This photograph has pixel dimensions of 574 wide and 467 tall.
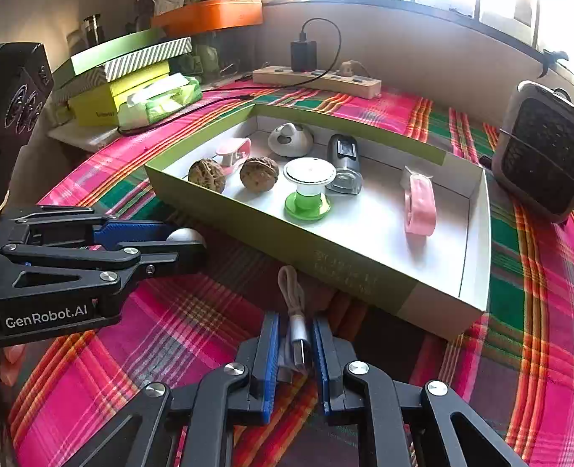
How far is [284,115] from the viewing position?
0.252 m

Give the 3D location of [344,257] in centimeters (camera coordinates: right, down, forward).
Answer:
(2.7, 1.1, 11.8)

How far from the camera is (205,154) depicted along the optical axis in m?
0.233

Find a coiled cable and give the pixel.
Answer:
(294, 308)

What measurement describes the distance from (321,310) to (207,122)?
0.987ft

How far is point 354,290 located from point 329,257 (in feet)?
0.077

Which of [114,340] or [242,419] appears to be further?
[114,340]

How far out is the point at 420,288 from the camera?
10.2cm

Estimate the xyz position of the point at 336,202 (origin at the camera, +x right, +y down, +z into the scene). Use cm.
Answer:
(3.7, -2.4, 19.1)

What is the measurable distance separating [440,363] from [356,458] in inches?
2.58

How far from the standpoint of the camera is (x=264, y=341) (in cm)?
9.2

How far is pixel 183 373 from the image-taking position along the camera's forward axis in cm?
11.0

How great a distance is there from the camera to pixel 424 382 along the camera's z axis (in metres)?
0.100

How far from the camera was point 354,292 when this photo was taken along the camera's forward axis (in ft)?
0.431

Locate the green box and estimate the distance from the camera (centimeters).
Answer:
[336, 262], 12.4 centimeters

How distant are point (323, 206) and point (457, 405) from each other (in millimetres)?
148

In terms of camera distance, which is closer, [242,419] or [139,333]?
[242,419]

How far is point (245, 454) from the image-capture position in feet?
0.270

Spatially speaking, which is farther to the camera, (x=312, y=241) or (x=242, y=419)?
(x=312, y=241)
